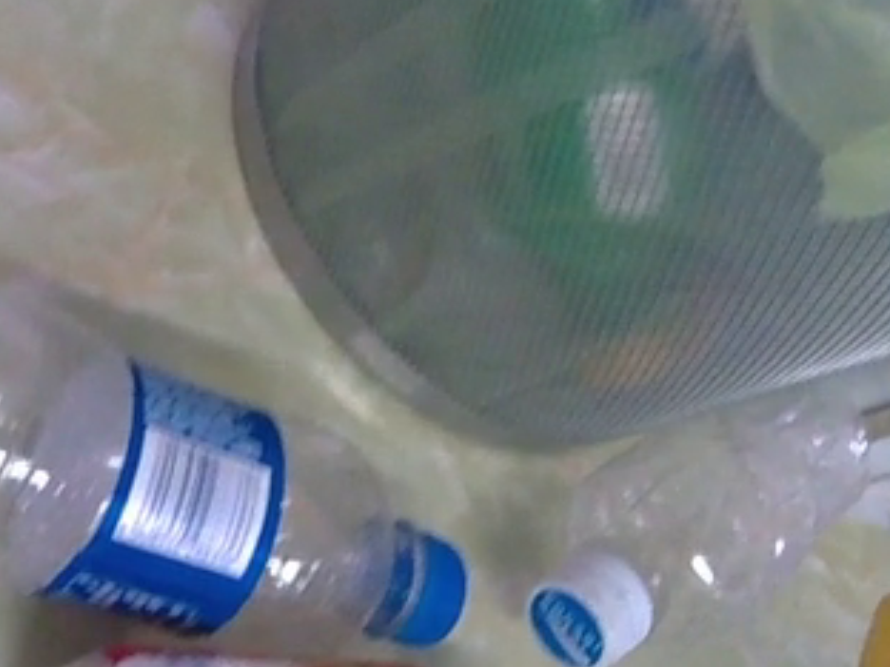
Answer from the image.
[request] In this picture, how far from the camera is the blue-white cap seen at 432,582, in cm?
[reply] The blue-white cap seen at 432,582 has a depth from the camera of 29 centimetres.
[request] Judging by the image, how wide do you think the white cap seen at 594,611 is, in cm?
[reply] Width-wise, the white cap seen at 594,611 comes in at 3 centimetres.
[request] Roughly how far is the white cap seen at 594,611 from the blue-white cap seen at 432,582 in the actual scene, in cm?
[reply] The 3D distance between the white cap seen at 594,611 and the blue-white cap seen at 432,582 comes to 6 centimetres.
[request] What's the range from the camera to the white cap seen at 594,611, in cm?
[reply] From the lens, the white cap seen at 594,611 is about 31 centimetres away.
